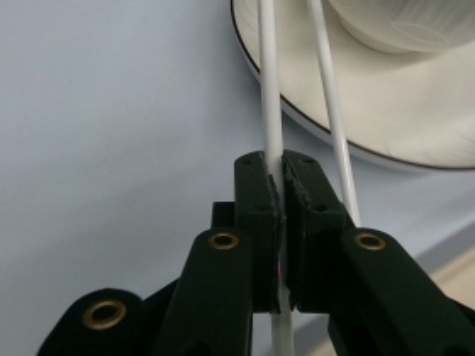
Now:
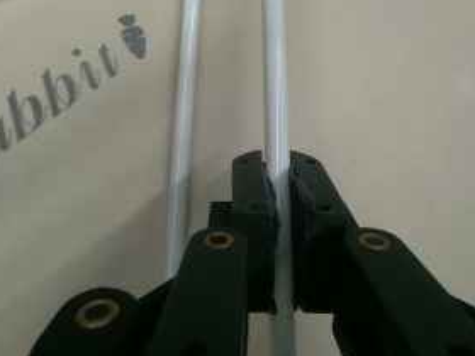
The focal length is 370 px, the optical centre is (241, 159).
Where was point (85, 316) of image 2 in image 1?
on the gripper
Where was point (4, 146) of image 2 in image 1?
out of view
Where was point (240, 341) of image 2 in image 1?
on the gripper
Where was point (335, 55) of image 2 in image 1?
out of view
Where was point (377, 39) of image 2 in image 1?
out of view
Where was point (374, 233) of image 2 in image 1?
on the gripper
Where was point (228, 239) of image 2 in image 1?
on the gripper
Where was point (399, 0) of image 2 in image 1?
out of view
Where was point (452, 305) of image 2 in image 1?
on the gripper
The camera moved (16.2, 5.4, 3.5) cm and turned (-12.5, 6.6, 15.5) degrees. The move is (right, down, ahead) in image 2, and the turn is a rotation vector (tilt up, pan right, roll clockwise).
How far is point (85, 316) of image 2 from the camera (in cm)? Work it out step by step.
Match in image 1: it moves with the camera, so can't triangulate
Depth by eye ≈ 5.6 cm
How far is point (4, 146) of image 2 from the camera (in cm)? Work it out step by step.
Match in image 1: out of view, so can't triangulate
Depth by eye ≈ 12.5 cm
